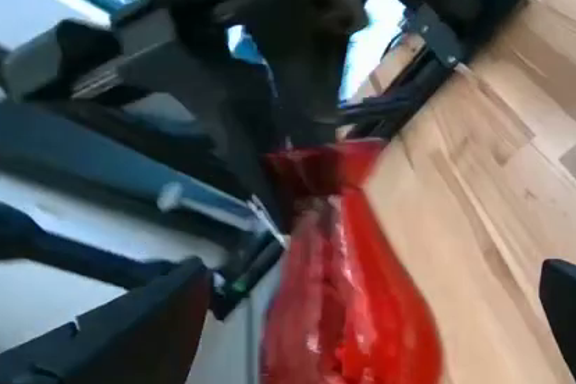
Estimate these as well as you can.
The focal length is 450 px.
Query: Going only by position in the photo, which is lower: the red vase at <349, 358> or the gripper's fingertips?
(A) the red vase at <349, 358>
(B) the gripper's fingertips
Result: (A)
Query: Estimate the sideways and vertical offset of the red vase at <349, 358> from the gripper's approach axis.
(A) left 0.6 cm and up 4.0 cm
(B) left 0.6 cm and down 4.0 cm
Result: (B)
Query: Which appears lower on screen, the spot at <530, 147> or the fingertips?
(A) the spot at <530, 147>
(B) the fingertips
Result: (B)
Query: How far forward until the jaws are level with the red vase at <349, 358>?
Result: 2.1 cm
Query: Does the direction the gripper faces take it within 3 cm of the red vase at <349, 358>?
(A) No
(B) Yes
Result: (A)
